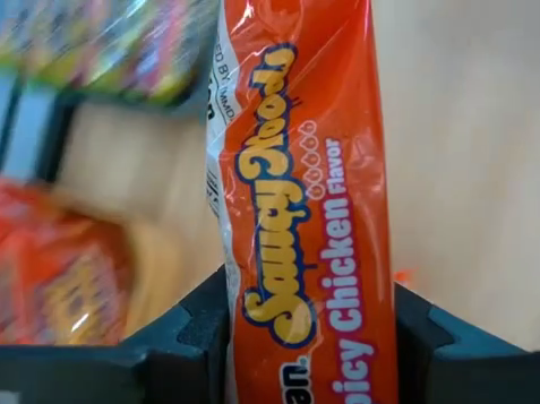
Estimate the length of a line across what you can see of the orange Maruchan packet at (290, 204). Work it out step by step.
True span ≈ 3.5 cm
Edge pixels: (213, 209), (384, 198)
Span in the image = √((384 - 213)² + (209 - 198)²) = 171 px
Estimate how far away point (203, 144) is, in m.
0.363
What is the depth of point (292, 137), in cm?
7.1
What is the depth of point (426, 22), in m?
0.309
